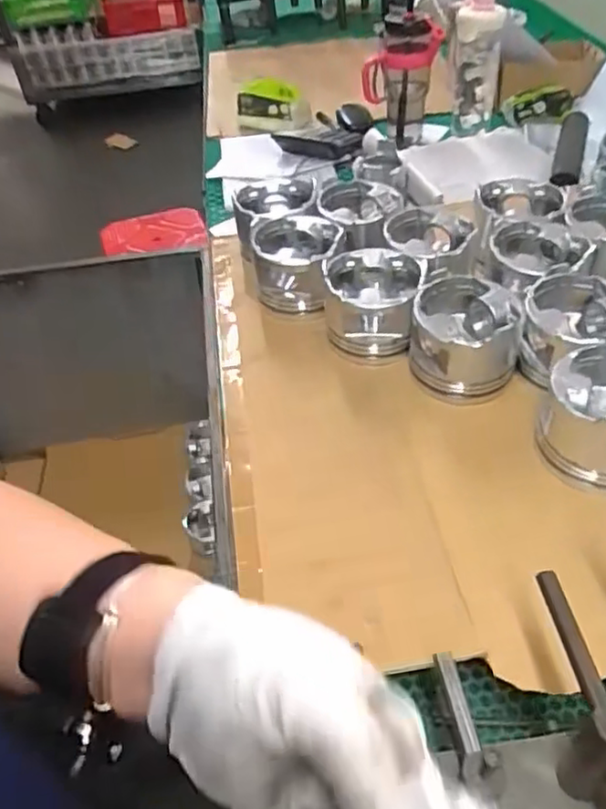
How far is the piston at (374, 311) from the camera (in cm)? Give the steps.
Edges: (374, 248), (374, 360)
Actual size ≈ 11.6 cm
Size in the image = 360 − 248 = 112 px
Focal length ≈ 630 px
Distance from the camera = focal length × actual size / size in the image = 630 × 11.6 / 112 = 65.2 cm
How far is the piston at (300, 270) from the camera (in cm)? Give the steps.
Edges: (298, 214), (298, 314)
Actual size ≈ 11.2 cm
Size in the image = 314 − 214 = 100 px
Distance from the camera = focal length × actual size / size in the image = 630 × 11.2 / 100 = 70.6 cm
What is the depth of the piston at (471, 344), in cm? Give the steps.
Edges: (463, 274), (463, 399)
Actual size ≈ 12.0 cm
Size in the image = 399 − 274 = 125 px
Distance from the camera = focal length × actual size / size in the image = 630 × 12.0 / 125 = 60.5 cm
